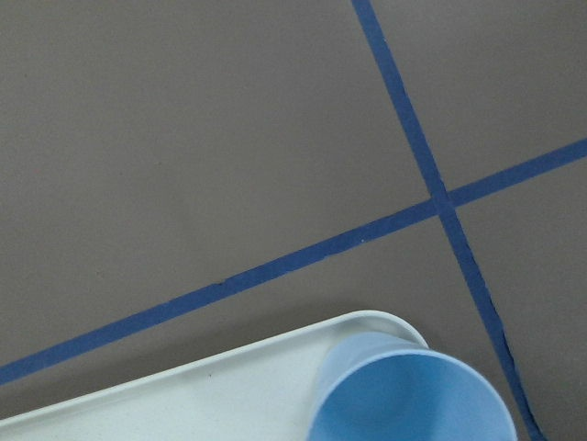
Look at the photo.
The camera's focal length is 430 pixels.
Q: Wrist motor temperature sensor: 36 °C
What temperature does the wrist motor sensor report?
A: 36 °C
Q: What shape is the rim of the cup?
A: Round
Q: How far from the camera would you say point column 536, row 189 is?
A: Around 24.4 cm.
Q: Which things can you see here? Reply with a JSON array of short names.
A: ["cup", "tray", "tape lines", "flat surface"]
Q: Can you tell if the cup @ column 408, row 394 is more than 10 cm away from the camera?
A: Yep.
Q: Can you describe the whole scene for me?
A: A light blue cup and a pale tray are at the bottom of the view, on a plain grey-brown surface. Strips of dark blue tape run across the surface and cross each other towards the right. The rest of the surface is empty.
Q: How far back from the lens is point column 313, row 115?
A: Around 24.7 cm.
